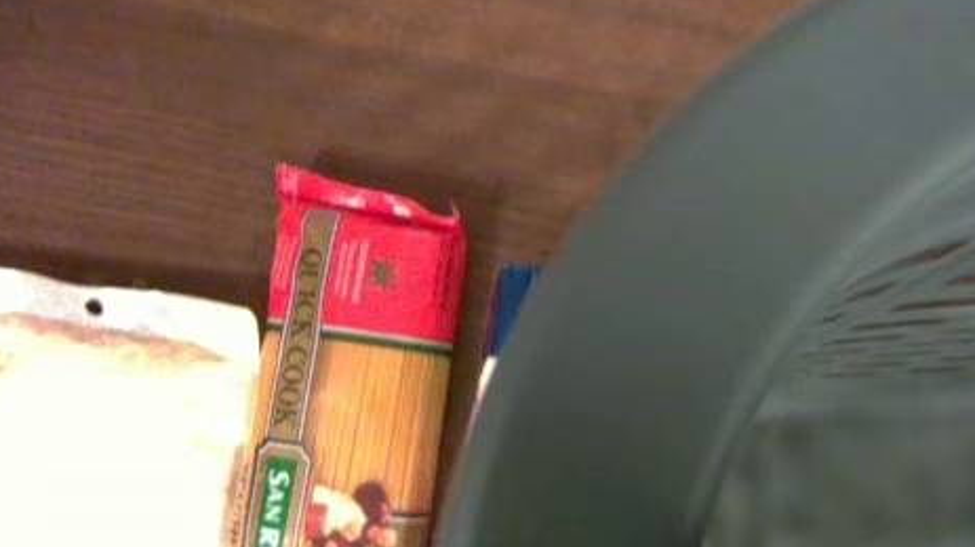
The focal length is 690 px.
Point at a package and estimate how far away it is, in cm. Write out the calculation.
Location: (369, 251)
Opposite edges: (257, 449), (434, 475)
Size in the image = √((434 − 257)² + (475 − 449)²) = 179 px
Actual size ≈ 7.8 cm
Distance = focal length × actual size / size in the image = 690 × 7.8 / 179 = 30.1 cm
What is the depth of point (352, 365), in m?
0.300
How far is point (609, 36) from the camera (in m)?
0.343
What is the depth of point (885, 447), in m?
0.315
